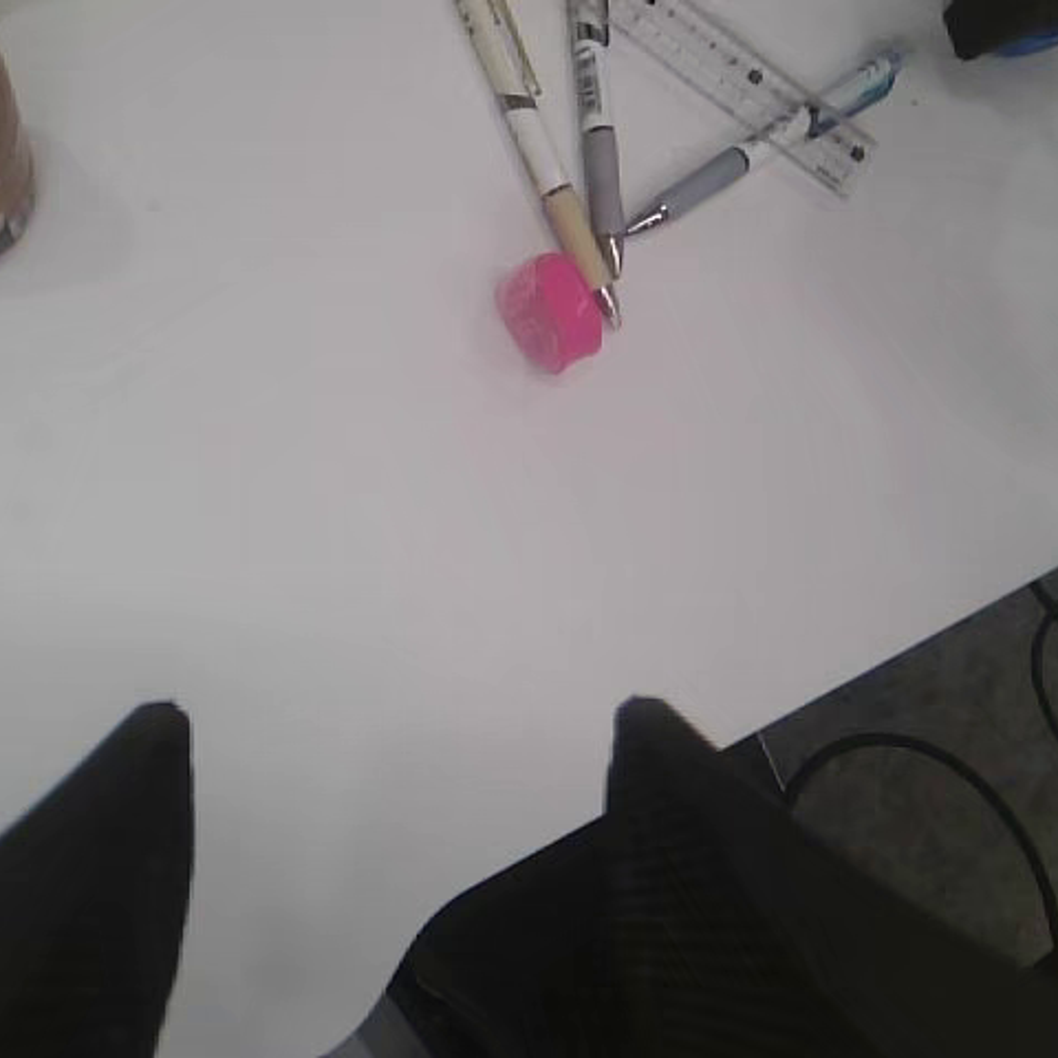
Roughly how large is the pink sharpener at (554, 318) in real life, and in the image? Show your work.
Actual size ≈ 3.7 cm
Edges: (523, 265), (578, 358)
Apparent size = √((578 - 523)² + (358 - 265)²) = 108 px
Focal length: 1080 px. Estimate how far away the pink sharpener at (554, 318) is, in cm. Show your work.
Depth = focal length × actual size / apparent size = 1080 × 3.7 / 108 = 37.0 cm
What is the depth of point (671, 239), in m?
0.409
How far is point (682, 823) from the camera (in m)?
0.095
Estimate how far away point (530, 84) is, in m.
0.397
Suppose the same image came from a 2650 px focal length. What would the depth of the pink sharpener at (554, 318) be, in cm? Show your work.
Depth = focal length × actual size / apparent size = 2650 × 3.7 / 108 = 90.8 cm
